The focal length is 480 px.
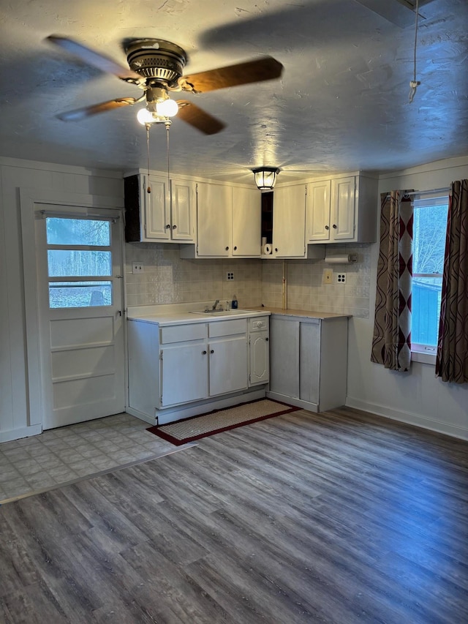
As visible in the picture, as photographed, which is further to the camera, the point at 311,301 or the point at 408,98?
the point at 311,301

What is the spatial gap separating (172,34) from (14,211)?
268cm

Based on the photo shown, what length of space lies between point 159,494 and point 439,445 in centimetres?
233

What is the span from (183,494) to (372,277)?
9.18 feet

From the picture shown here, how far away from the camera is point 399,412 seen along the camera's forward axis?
4551 mm

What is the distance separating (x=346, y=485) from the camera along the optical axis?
3240 mm

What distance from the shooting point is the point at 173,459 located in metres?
3.66

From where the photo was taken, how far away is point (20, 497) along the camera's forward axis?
3064mm

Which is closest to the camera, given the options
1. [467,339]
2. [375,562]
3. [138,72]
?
[138,72]

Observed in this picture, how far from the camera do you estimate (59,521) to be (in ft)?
9.19

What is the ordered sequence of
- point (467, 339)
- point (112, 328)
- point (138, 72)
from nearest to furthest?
point (138, 72) → point (467, 339) → point (112, 328)

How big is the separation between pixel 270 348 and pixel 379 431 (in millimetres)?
1461

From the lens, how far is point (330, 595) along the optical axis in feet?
7.14

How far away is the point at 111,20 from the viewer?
5.56 ft

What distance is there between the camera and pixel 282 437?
13.5 ft

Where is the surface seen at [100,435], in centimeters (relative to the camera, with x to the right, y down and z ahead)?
(-117, 108, 415)

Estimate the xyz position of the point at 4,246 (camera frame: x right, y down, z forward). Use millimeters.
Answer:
(-1891, -537, 3918)

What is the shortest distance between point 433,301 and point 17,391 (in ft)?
12.3

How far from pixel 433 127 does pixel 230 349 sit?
2727 mm

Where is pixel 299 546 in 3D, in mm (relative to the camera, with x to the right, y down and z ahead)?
(352, 1261, 2553)

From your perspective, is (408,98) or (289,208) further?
(289,208)

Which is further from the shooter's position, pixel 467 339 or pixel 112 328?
pixel 112 328

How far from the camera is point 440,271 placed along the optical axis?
4.23m
